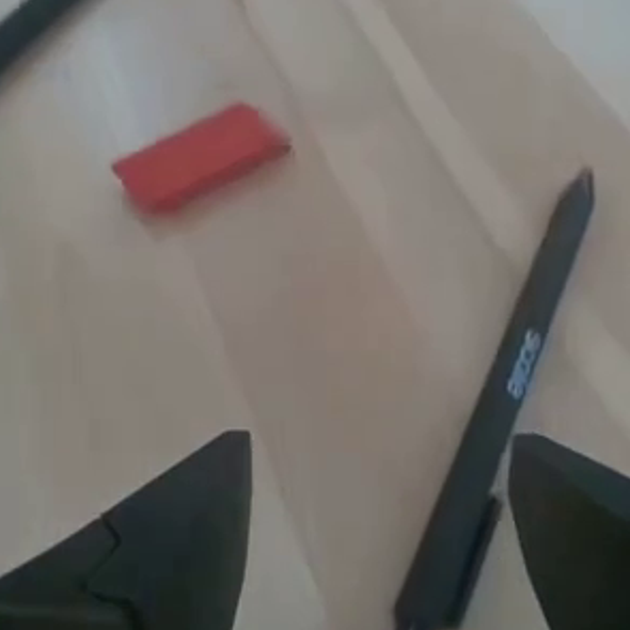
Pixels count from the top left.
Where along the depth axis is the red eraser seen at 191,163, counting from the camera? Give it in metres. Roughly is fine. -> 0.20 metres
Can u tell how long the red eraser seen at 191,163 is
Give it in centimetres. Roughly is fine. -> 5 centimetres
